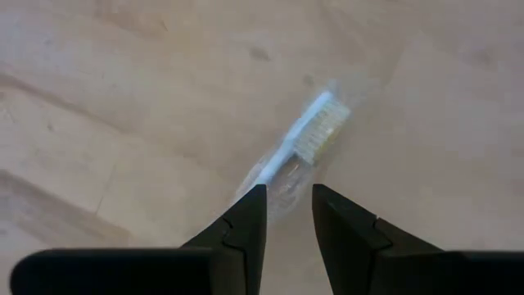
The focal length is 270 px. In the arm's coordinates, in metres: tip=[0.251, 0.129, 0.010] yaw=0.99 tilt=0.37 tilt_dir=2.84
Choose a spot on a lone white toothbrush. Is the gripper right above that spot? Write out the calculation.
Lone white toothbrush: pixel (304, 147)
Where the gripper would land: (289, 186)
Offset right in the image ≈ 0.008 m
Offset up in the image ≈ 0.019 m
Image right, in the arm's axes = (cos(yaw), sin(yaw)) = (cos(0.99), sin(0.99)) = (0.549, 0.836)
Image up, in the arm's axes = (-sin(yaw), cos(yaw)) = (-0.836, 0.549)
Move = offset right × image right + offset up × image up = 0.008 × (0.549, 0.836) + 0.019 × (-0.836, 0.549) = (-0.011, 0.017) m
New position = tip + move = (0.251, 0.129) + (-0.011, 0.017) = (0.240, 0.146) m
Length of the move = √((-0.011)² + 0.017²) = 0.02025 m
Lined up (within 0.02 m)? 0.02025 ≥ 0.02, so no
